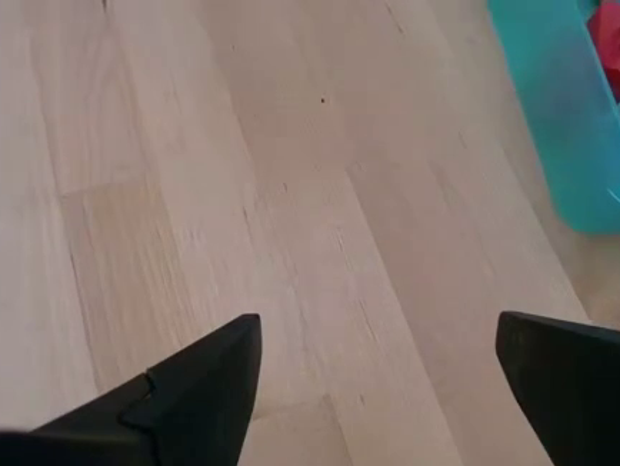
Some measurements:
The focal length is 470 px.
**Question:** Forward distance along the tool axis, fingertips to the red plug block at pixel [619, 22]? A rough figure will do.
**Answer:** Roughly 17 cm.

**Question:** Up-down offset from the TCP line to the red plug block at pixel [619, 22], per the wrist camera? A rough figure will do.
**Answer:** Shift 8 cm up to line up.

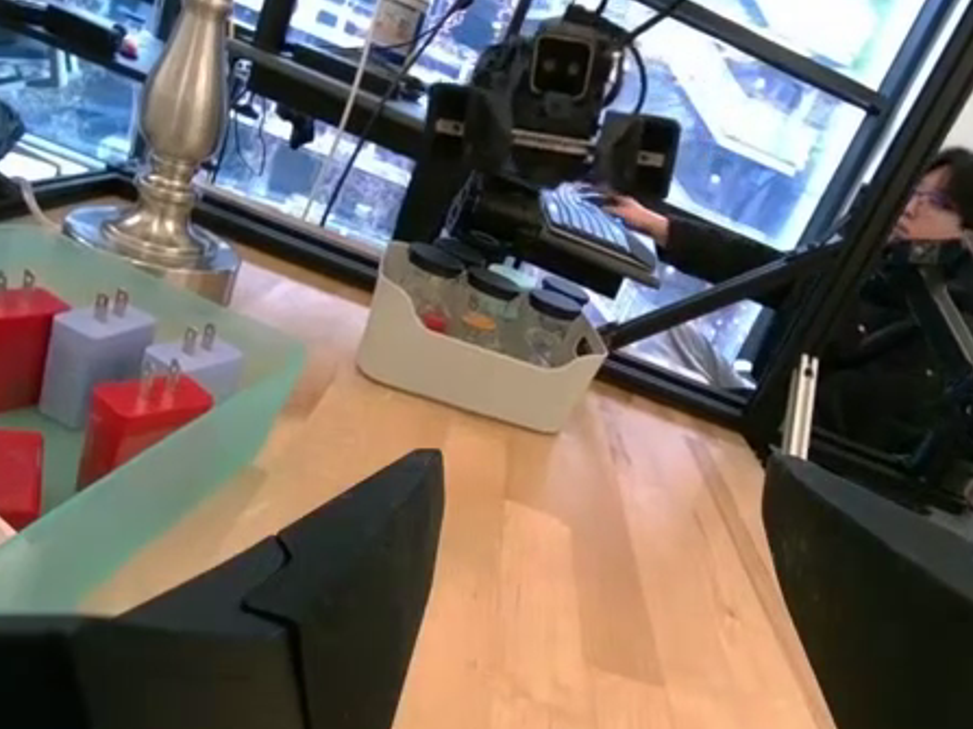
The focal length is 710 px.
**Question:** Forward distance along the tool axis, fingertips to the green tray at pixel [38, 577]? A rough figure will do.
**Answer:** Roughly 10 cm.

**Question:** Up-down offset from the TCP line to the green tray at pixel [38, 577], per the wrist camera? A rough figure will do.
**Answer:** Shift 10 cm down to line up.

